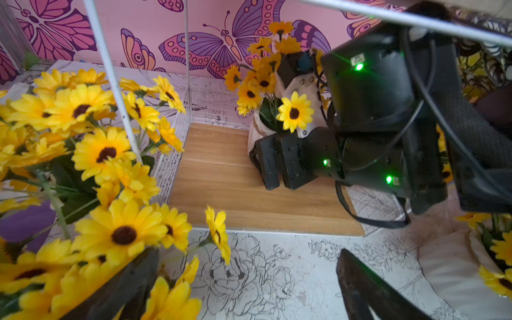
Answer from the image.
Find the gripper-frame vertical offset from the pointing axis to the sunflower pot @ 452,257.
123 millimetres down.
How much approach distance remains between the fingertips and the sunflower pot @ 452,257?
~88 millimetres.
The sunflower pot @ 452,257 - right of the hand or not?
Yes.
